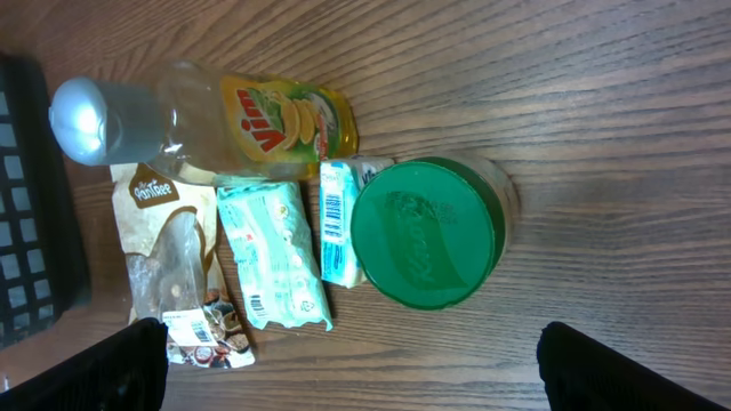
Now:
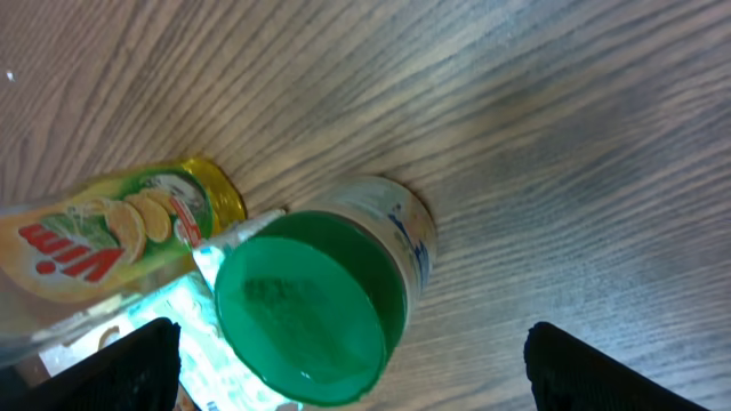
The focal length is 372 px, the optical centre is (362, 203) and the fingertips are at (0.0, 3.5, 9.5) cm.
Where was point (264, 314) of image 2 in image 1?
[394, 221]
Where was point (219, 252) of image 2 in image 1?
[349, 170]
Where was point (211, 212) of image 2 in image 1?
[338, 139]
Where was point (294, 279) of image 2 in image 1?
[436, 200]
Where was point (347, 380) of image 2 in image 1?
[440, 291]
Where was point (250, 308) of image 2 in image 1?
[383, 213]
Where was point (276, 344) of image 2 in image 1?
[392, 247]
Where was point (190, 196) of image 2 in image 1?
[329, 120]
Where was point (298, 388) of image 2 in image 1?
[393, 287]
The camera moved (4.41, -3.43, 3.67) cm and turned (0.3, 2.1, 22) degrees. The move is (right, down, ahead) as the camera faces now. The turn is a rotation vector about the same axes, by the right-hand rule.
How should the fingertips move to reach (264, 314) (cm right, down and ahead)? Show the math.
In image 1: (394, 221)
Lens distortion: small
Without the rotation = (394, 221) rotated by (-0.3, -2.1, -22) degrees = (385, 212)
Parallax in x = 385 - 264 = 121 px
Pixels from centre = 385 - 362 = 23 px
Depth = (focal length × move right - pixels from centre × move ahead) / parallax = (372 × 4.41 - 23 × 3.67) / 121 = (1640.52 - 84.41) / 121 = 1556.11 / 121 = 12.9 cm
Right of the camera = (x - centre x) × depth / focal length = (264 - 362) × 12.9 / 372 = -3.4 cm
Down from the camera = (y - centre y) × depth / focal length = (314 - 203) × 12.9 / 372 = 3.8 cm
Offset = (right, down, depth) - fingertips = (-3.4, 3.8, 12.9) - (0.0, 3.5, 9.5) = (-3.4, 0.3, 3.4) cm
Between the fingers? no
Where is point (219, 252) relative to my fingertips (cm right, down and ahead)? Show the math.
In image 1: (349, 170)
Lens distortion: small
Without the rotation = (349, 170) rotated by (-0.3, -2.1, -22) degrees = (325, 182)
Parallax in x = 325 - 219 = 106 px
Pixels from centre = 325 - 362 = -37 px
Depth = (focal length × move right - pixels from centre × move ahead) / parallax = (372 × 4.41 - (-37) × 3.67) / 106 = (1640.52 - (-135.79)) / 106 = 1776.31 / 106 = 16.8 cm
Right of the camera = (x - centre x) × depth / focal length = (219 - 362) × 16.8 / 372 = -6.5 cm
Down from the camera = (y - centre y) × depth / focal length = (252 - 203) × 16.8 / 372 = 2.2 cm
Offset = (right, down, depth) - fingertips = (-6.5, 2.2, 16.8) - (0.0, 3.5, 9.5) = (-6.5, -1.3, 7.3) cm
Between the fingers? no
